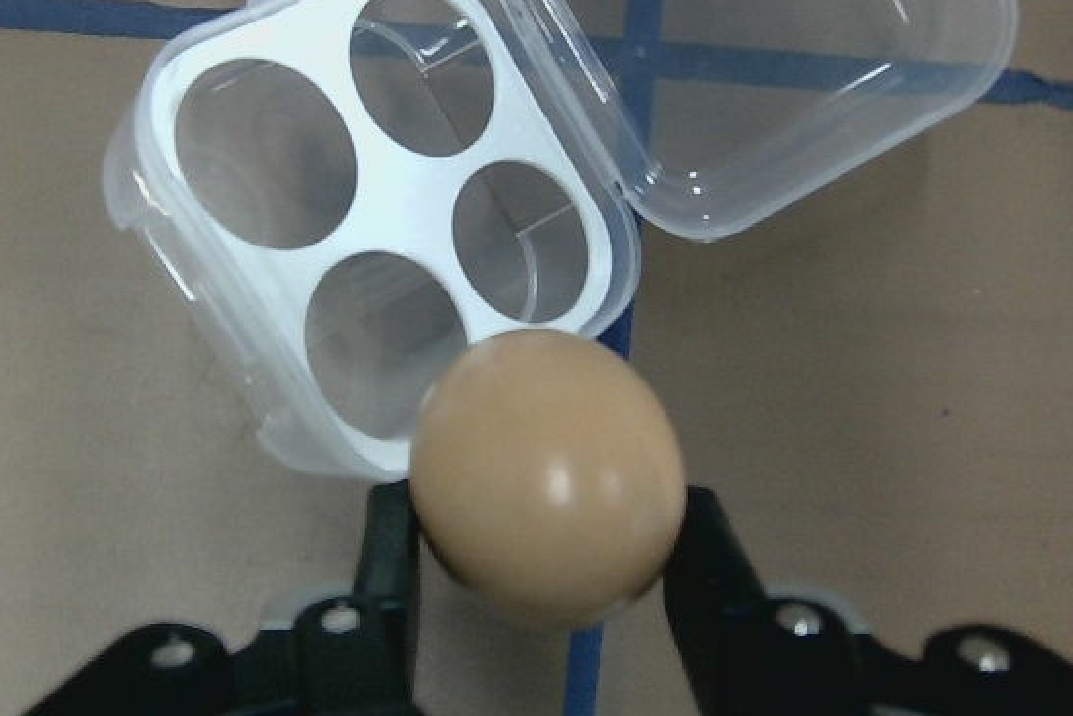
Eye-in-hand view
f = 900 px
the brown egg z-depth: 12.9 cm.
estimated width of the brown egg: 4.4 cm.
